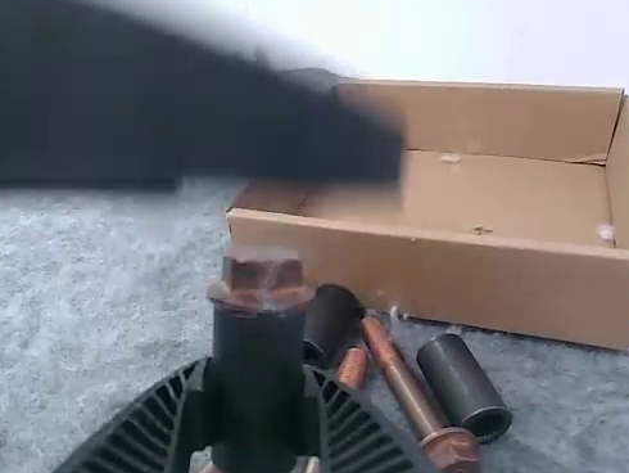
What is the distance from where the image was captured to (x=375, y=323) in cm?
22.9

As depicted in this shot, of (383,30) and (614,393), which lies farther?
(383,30)

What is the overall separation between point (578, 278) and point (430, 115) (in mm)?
167

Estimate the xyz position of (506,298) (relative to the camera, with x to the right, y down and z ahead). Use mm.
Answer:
(68, 22, 209)

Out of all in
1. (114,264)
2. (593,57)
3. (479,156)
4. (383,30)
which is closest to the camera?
(114,264)

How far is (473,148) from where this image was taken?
1.113ft

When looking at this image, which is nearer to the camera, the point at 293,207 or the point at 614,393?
the point at 614,393

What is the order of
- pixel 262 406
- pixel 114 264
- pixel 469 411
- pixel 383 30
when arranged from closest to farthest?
pixel 262 406, pixel 469 411, pixel 114 264, pixel 383 30

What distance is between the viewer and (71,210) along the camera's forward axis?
335 millimetres

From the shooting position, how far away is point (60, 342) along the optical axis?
0.241 meters

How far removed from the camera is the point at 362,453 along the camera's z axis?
92mm

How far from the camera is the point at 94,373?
22.4cm

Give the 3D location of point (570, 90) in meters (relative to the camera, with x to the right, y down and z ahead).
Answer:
(0.132, -0.075, 0.309)

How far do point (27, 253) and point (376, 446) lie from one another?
26.4 centimetres

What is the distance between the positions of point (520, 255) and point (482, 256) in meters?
0.012

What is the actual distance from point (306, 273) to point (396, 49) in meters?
0.270

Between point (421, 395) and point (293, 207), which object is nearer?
point (421, 395)

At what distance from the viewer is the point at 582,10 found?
0.371 meters

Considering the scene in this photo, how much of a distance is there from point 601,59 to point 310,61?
0.219 metres

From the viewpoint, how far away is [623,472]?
174 millimetres

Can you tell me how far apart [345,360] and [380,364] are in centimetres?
1.3

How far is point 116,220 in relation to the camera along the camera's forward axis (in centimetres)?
32.1

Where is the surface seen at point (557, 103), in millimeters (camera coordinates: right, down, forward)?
(127, -69, 313)
